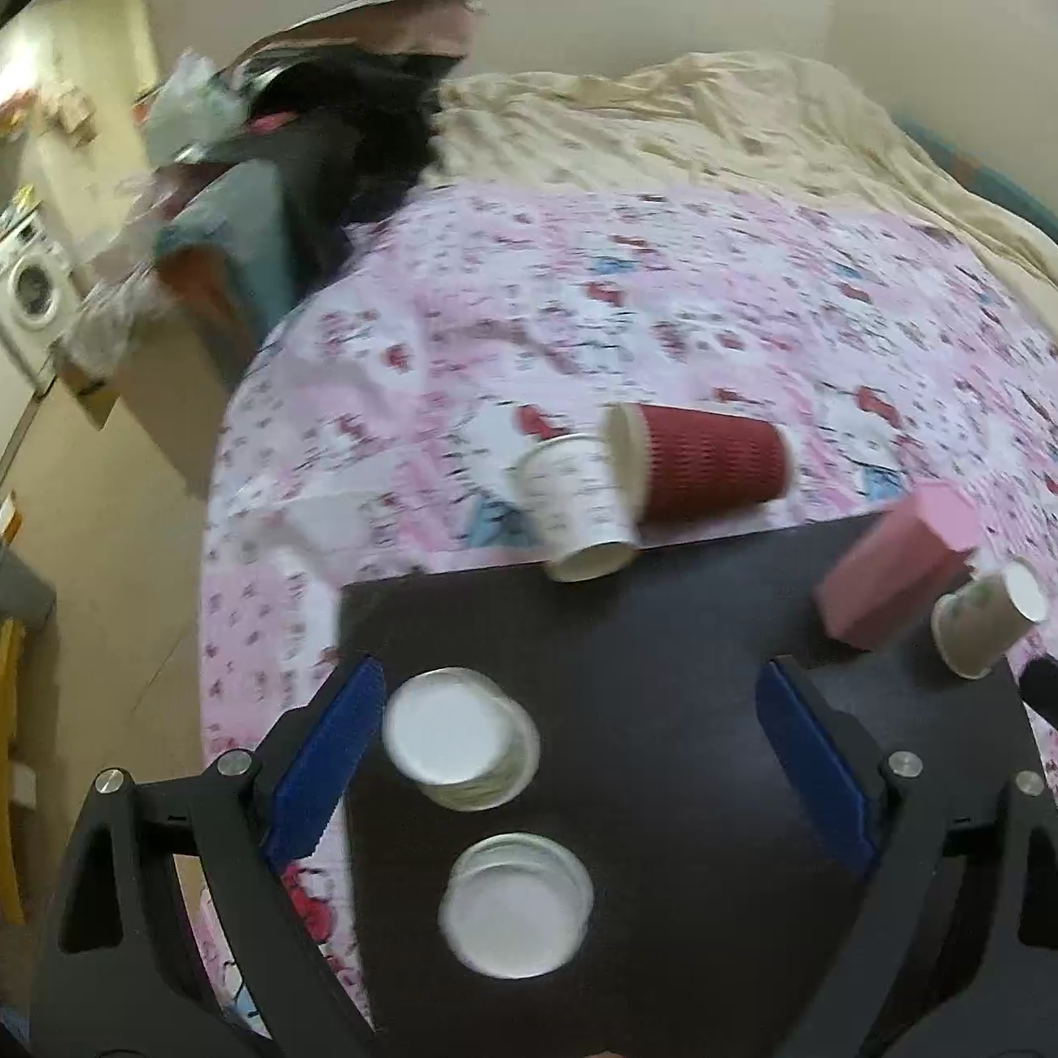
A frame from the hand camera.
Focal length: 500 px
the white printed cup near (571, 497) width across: 55 mm
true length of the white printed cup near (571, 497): 89 mm
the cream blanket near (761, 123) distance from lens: 909 mm
